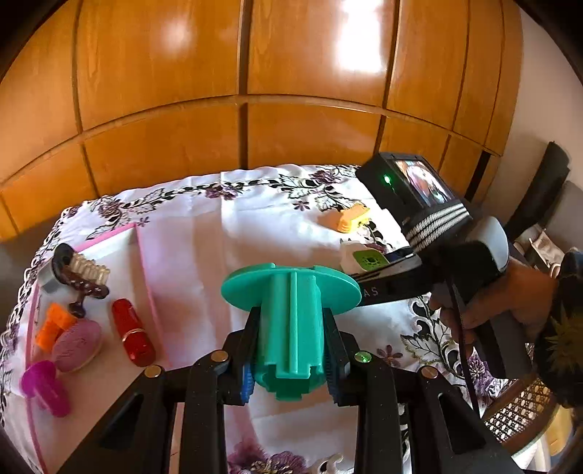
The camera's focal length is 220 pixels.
Which of these is closer to the viewer: the surface at column 167, row 314 or the green spool at column 290, row 321? Reply in plain English. The green spool at column 290, row 321 is nearer.
Depth reading at the surface at column 197, row 371? [meters] Reply in plain English. 0.064 m.
So is the surface at column 367, row 265 further from the camera than 0.31 m, would you say? no
Distance of the surface at column 286, row 287 from the lens? [meters] Reply in plain English. Somewhere near 0.098 m.
Between the surface at column 434, row 241 and the surface at column 111, row 177, how much farther out is the latter? [meters] Reply in plain English. 0.259 m.
